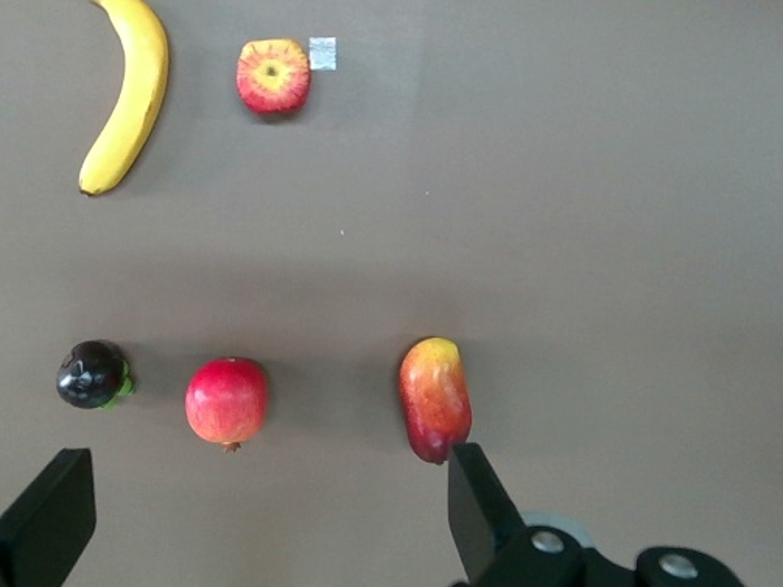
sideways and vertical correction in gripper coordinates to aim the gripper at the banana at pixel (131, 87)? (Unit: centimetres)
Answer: left 15.1, then up 15.6
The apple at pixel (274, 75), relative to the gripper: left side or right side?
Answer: left
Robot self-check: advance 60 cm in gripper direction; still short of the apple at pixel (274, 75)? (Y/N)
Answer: N
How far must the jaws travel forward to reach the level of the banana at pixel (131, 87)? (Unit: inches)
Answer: 15.0
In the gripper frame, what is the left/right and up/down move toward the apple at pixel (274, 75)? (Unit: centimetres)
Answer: left 2.2, then up 16.1
